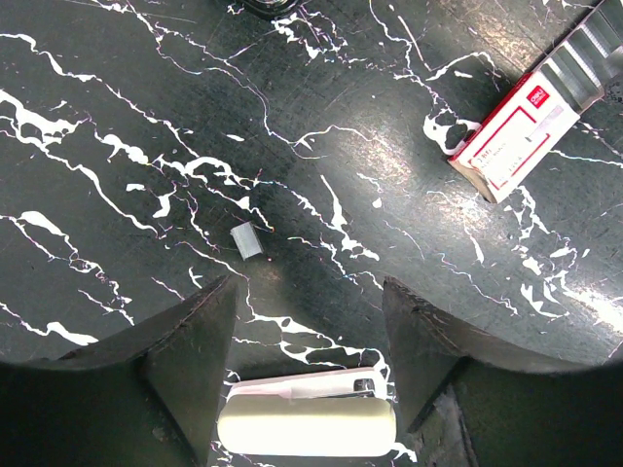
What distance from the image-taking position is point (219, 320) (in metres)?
0.123

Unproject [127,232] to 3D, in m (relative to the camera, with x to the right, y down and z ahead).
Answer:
(-0.117, -0.003, 0.237)

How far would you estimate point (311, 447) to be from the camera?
0.697ft

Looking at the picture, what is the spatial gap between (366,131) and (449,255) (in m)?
0.095

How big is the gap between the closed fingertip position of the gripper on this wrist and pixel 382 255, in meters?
0.105

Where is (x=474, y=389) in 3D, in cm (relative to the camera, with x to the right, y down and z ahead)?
(2.9, 2.7, 6.7)

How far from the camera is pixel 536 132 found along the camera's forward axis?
0.721ft

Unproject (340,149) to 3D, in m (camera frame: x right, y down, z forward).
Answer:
(0.017, -0.053, 0.231)

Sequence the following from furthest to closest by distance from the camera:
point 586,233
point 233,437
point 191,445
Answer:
1. point 586,233
2. point 233,437
3. point 191,445

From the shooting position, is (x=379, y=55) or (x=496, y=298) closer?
(x=379, y=55)

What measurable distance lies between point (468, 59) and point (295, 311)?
7.39 inches

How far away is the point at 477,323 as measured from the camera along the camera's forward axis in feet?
0.830

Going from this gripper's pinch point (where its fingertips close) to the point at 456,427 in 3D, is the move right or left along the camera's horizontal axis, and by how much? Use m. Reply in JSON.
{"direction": "right", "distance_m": 0.031}

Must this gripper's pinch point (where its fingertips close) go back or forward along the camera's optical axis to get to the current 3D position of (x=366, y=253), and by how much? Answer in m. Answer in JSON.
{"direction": "forward", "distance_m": 0.094}

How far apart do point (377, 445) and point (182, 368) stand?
6.29 inches

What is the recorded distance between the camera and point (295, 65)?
8.72 inches

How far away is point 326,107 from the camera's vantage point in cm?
22.6

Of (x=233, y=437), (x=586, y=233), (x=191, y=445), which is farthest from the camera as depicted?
(x=586, y=233)

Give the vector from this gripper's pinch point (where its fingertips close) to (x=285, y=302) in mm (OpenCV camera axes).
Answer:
(-16, 23, 99)

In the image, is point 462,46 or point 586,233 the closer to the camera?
point 462,46

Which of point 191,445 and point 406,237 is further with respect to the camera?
point 406,237

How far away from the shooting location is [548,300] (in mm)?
252

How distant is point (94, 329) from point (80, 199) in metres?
0.085

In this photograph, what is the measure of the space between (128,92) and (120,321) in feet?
0.473

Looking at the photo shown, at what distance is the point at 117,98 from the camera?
223mm

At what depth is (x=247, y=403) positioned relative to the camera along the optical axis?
227 millimetres

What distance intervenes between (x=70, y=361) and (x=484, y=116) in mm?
239
